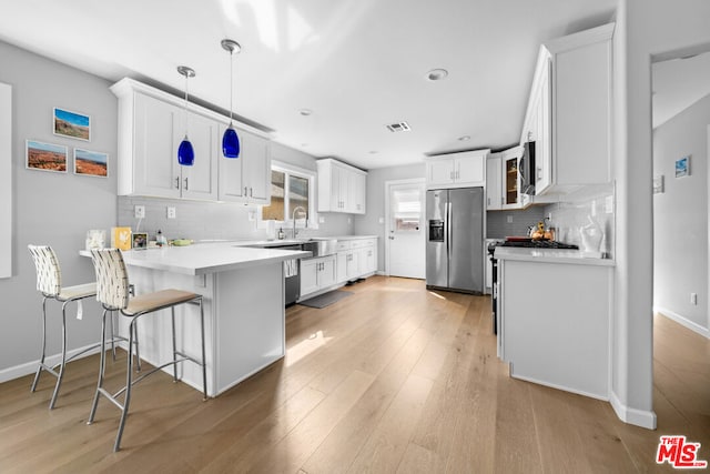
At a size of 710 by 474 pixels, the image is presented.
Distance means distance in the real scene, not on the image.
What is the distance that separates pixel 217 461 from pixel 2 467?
0.96 meters

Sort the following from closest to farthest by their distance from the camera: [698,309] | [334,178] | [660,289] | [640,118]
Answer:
[640,118]
[698,309]
[660,289]
[334,178]

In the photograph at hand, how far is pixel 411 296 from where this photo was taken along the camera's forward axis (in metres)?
4.39

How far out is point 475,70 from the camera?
2422 mm

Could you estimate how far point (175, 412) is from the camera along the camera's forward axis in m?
1.68

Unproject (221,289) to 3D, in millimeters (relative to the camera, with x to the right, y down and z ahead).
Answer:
(-872, 340, 1878)

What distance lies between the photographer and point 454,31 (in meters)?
1.95

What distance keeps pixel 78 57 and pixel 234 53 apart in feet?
4.10

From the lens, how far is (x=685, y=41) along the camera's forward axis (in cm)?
148

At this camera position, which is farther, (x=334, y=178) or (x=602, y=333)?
(x=334, y=178)

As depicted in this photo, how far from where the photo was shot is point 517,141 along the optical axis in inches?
173

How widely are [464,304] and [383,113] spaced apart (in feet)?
8.93

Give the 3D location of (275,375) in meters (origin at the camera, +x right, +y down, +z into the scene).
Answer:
(-0.58, 1.01, 2.09)

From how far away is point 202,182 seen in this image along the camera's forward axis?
120 inches

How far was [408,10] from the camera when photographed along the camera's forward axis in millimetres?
1758

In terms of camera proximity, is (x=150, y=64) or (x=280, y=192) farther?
(x=280, y=192)

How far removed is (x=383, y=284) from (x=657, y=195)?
12.7 feet

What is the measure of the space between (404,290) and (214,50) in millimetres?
4018

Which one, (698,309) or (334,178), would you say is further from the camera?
(334,178)

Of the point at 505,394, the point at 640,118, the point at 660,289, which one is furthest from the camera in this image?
the point at 660,289

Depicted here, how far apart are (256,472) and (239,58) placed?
2.65 metres

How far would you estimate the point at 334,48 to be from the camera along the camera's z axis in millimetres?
2105

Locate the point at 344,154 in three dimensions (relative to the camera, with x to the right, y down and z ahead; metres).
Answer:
(-0.19, -1.47, 5.17)
